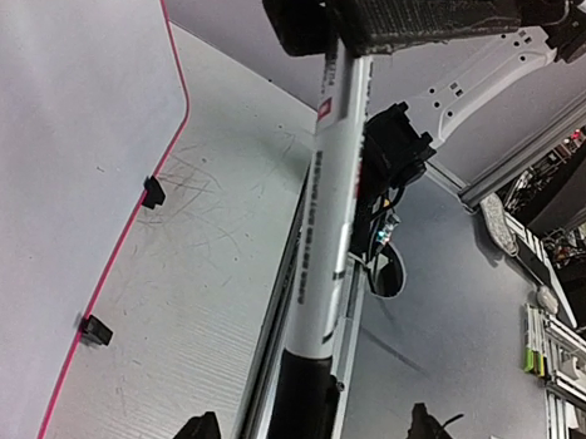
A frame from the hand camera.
1. Depth estimate for pixel 443,39, please. Report lengths in metres. Answer in JSON.
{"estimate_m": 0.093}
2. Find the depth of pixel 338,260. Report lengths in metres. Answer in JSON.
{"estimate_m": 0.082}
3. How far does the camera sit from pixel 279,169 in metres? Answer in JSON.
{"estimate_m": 0.569}
4. I want to know how far pixel 437,300 is from the camera. Report lengths in metres. Answer in JSON.
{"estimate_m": 0.591}
5. Which one is more in the foreground, pixel 399,338 or pixel 483,144? Answer in JSON.
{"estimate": "pixel 399,338"}
